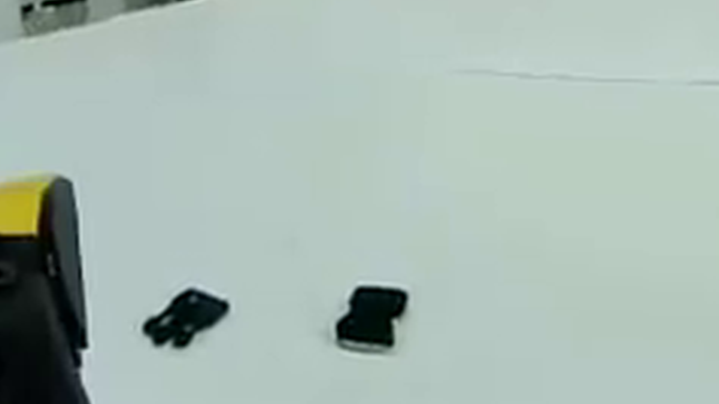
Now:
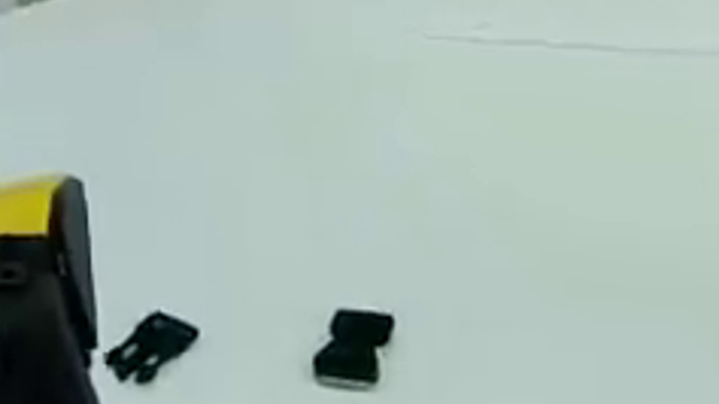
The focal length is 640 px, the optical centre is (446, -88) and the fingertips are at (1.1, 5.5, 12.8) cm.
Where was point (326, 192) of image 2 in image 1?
[343, 196]
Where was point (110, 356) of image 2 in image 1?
[148, 326]
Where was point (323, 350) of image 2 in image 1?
[343, 320]
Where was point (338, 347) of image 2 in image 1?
[357, 319]
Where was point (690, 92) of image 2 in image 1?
[685, 115]
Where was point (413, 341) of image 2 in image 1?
[425, 320]
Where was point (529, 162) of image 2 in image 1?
[532, 174]
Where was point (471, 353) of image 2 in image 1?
[477, 329]
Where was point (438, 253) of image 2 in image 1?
[448, 256]
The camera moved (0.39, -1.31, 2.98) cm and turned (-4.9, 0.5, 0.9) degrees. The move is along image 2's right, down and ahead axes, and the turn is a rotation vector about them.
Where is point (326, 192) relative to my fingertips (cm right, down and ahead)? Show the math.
Match in image 1: (343, 196)
Lens distortion: large, but it has little effect on this depth
Without the rotation = (343, 196) rotated by (4.9, -0.5, -0.9) degrees = (345, 135)
Parallax in y = 135 - 192 = -57 px
Pixels from centre = 135 - (-88) = 223 px
Depth = (focal length × move down - pixels from centre × move ahead) / parallax = (640 × (-1.31) - 223 × 2.98) / (-57) = (-838.4 - 664.54) / (-57) = -1502.94 / (-57) = 26.4 cm
Right of the camera ≈ -5.4 cm
Down from the camera ≈ 12.6 cm
From the fingertips = (right, down, depth) - fingertips = (-5.4, 12.6, 26.4) - (1.1, 5.5, 12.8) = (-6.5, 7.1, 13.6) cm
Between the fingers? no
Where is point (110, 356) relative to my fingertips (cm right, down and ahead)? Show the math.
Match in image 1: (148, 326)
Lens distortion: too large to triangulate
Estimated depth ≈ 14.7 cm
Right of the camera ≈ -10.8 cm
Down from the camera ≈ 14.3 cm
From the fingertips = (right, down, depth) - fingertips = (-10.8, 14.3, 14.7) - (1.1, 5.5, 12.8) = (-11.9, 8.8, 1.9) cm
Between the fingers? no
